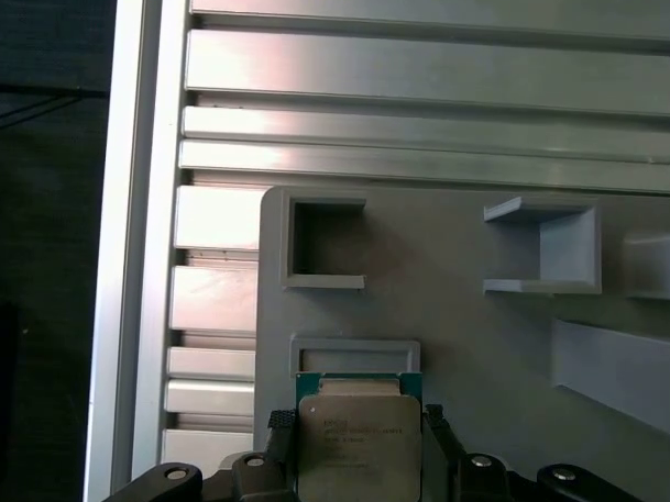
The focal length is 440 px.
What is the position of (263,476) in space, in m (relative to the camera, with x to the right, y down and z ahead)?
(-0.016, 0.052, 0.099)

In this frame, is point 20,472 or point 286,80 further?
point 20,472

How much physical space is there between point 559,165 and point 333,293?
0.429 feet

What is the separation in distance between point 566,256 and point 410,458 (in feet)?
0.362

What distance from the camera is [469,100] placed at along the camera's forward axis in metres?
0.220

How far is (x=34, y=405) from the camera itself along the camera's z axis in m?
1.034

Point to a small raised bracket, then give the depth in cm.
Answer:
(355,352), 19.5 cm

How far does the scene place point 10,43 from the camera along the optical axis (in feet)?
3.627

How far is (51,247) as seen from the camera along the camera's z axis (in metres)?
1.064

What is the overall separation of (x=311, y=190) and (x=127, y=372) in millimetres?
128

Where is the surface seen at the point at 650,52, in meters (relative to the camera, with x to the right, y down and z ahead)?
(0.164, -0.103, 0.226)

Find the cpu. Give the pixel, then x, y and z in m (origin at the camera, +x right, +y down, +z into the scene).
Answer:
(355, 454), at (0.007, 0.065, 0.139)

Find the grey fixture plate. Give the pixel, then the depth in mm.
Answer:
(445, 315), 208 mm

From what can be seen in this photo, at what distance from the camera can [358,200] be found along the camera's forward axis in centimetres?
17.7

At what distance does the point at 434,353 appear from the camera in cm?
20.7

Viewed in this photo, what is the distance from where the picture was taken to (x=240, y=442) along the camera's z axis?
8.23 inches

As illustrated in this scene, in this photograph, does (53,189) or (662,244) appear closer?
(662,244)

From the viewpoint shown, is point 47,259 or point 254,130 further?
point 47,259

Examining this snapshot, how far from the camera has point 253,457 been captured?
0.113 metres

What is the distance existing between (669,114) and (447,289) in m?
0.147
